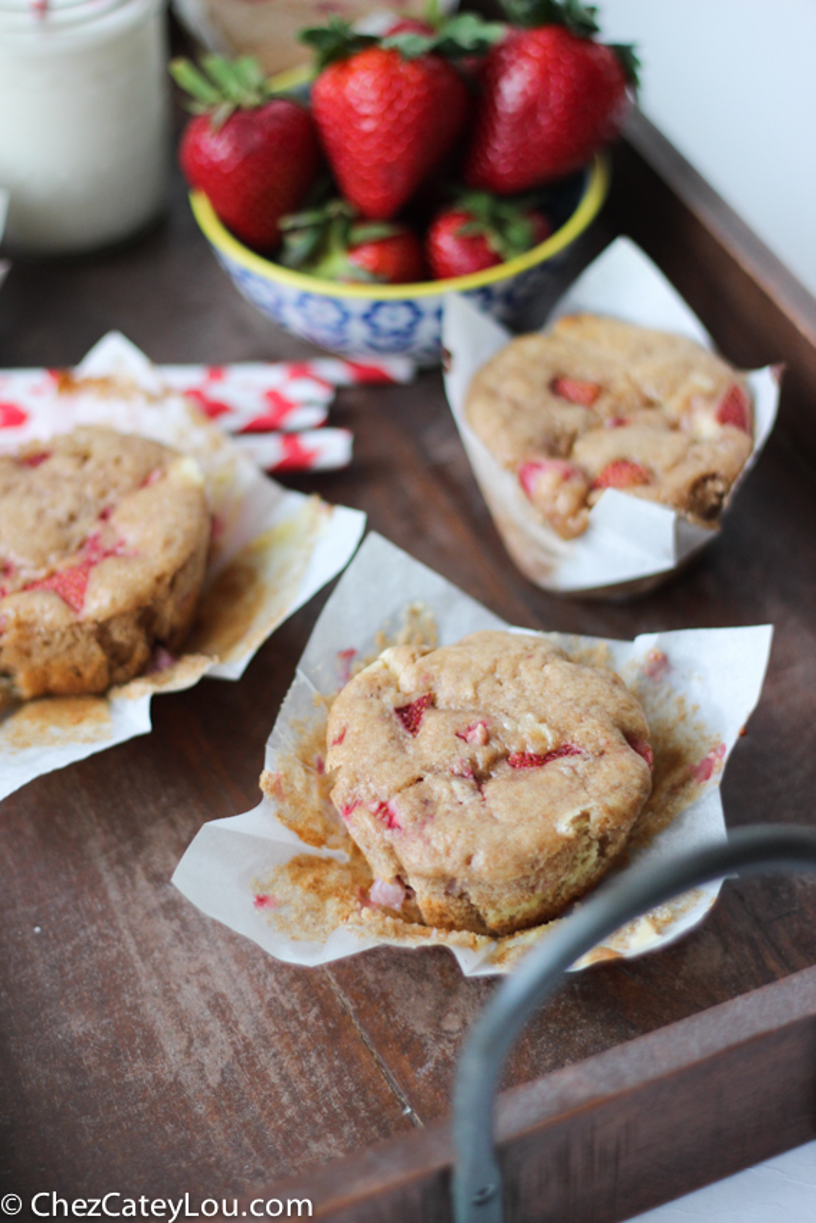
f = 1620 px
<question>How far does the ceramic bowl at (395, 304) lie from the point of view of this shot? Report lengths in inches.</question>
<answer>18 inches</answer>
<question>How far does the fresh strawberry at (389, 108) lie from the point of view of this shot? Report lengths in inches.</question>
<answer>17 inches</answer>
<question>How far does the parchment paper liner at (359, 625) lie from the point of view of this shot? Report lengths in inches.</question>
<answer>15 inches</answer>
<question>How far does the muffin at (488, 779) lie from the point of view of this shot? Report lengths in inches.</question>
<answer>14 inches</answer>
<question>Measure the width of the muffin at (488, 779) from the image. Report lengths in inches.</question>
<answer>3 inches</answer>
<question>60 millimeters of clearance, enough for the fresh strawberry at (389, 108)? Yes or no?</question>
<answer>Yes</answer>
